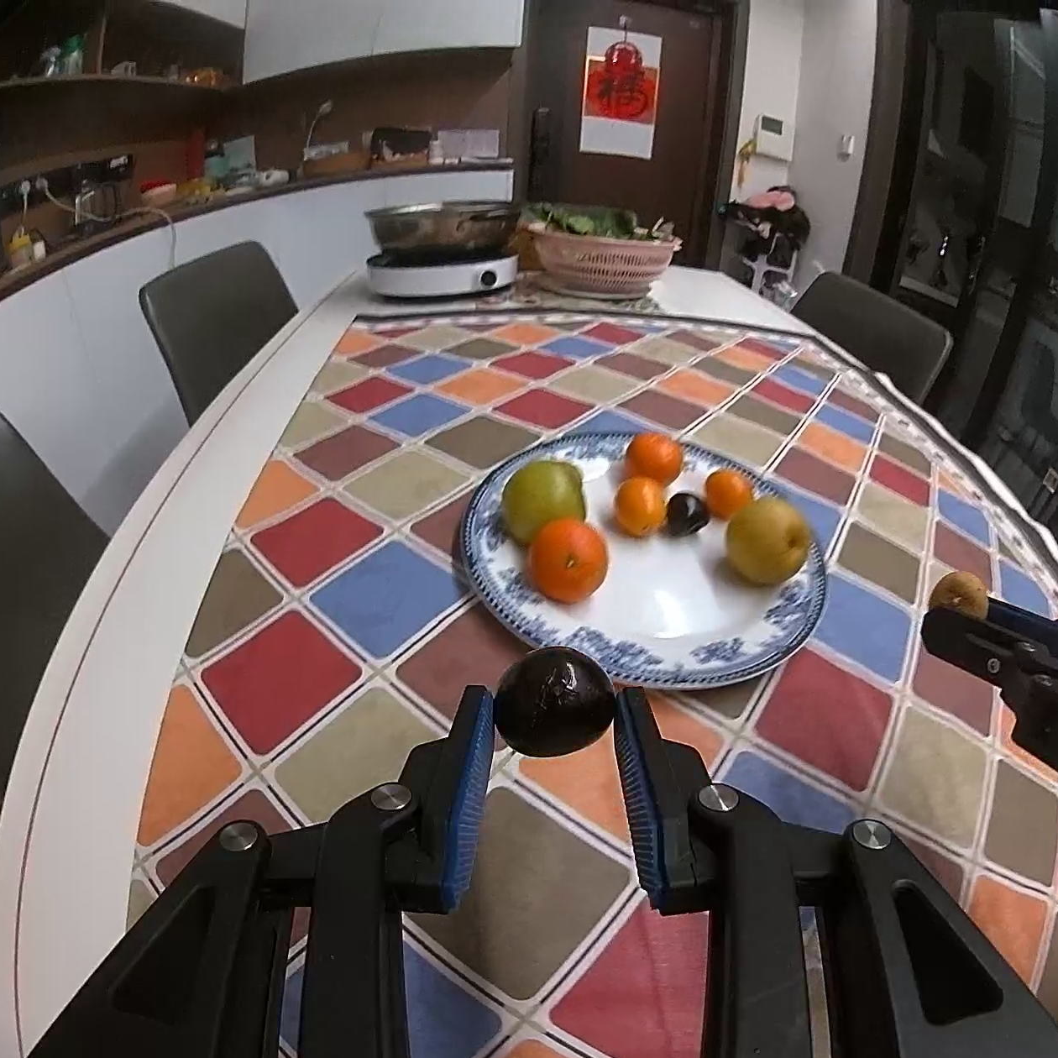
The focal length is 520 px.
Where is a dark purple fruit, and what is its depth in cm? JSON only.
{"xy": [557, 699], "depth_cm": 11.0}
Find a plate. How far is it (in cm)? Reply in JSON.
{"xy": [673, 620], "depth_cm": 26.2}
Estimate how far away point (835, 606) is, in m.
0.28
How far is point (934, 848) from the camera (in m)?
0.17
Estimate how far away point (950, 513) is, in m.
0.37
